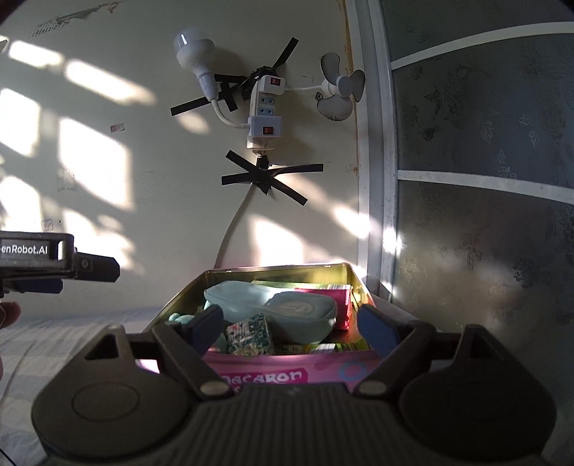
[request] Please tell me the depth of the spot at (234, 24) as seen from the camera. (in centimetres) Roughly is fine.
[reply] approx. 44 centimetres
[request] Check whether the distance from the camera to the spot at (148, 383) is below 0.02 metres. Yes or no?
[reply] no
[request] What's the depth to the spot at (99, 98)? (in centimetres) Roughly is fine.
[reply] approx. 37 centimetres
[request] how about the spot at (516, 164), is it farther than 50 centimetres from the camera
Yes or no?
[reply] no
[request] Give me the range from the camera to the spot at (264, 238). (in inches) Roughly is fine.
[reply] approx. 23 inches
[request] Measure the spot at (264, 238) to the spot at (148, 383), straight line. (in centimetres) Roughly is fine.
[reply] approx. 54 centimetres
